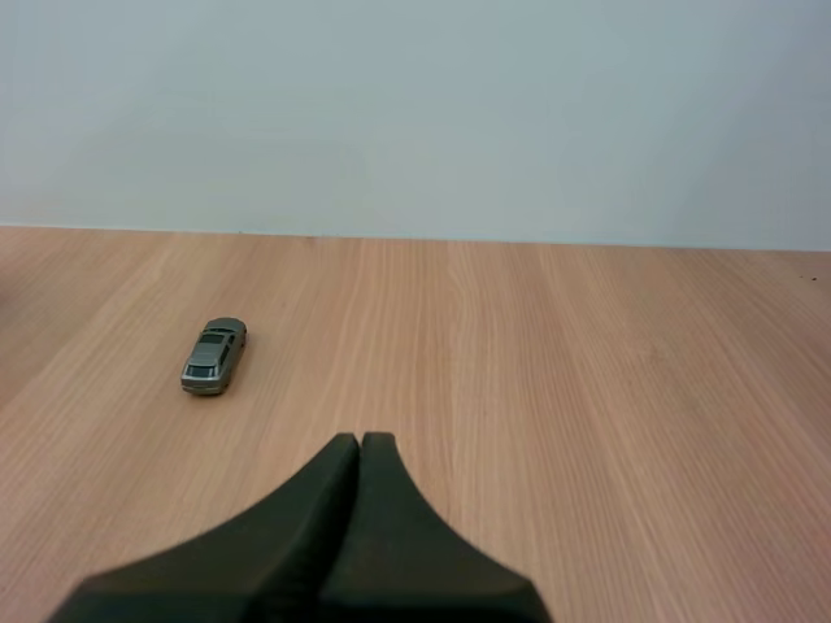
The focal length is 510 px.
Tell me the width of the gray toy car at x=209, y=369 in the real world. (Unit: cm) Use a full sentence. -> The real width of the gray toy car at x=209, y=369 is roughly 2.7 centimetres.
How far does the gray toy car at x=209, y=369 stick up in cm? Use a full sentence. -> The gray toy car at x=209, y=369 stands 2.2 centimetres high.
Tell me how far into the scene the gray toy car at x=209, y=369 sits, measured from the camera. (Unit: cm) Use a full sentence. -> Along the camera's viewing axis, the gray toy car at x=209, y=369 is 30.1 centimetres out.
